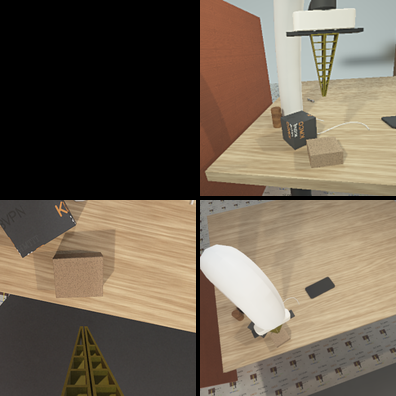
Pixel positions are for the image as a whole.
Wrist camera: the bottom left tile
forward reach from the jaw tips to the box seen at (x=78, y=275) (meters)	0.115
